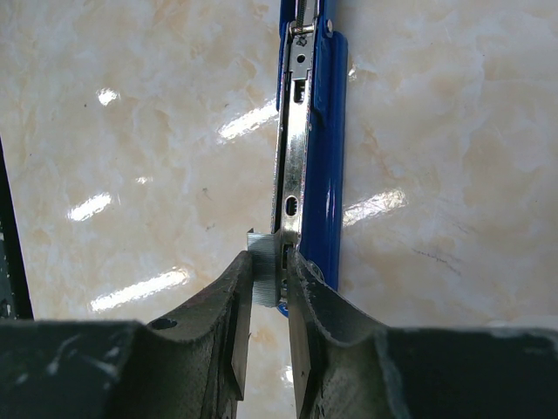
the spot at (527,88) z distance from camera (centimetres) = 14.8
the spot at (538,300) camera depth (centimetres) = 14.5
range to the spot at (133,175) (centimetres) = 24.0
